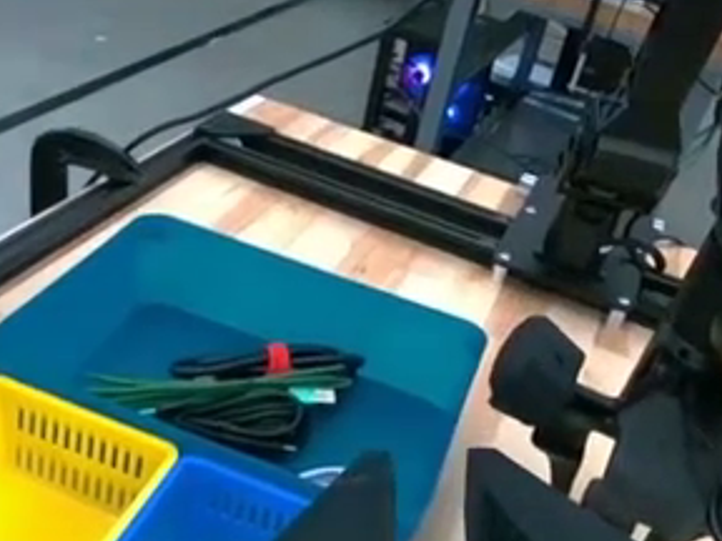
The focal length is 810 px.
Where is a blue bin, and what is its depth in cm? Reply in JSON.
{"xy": [176, 291], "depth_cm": 58.7}
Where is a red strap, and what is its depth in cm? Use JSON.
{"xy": [277, 349], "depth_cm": 53.0}
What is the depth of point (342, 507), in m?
0.086
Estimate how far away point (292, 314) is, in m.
0.568
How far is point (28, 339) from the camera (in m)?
0.459
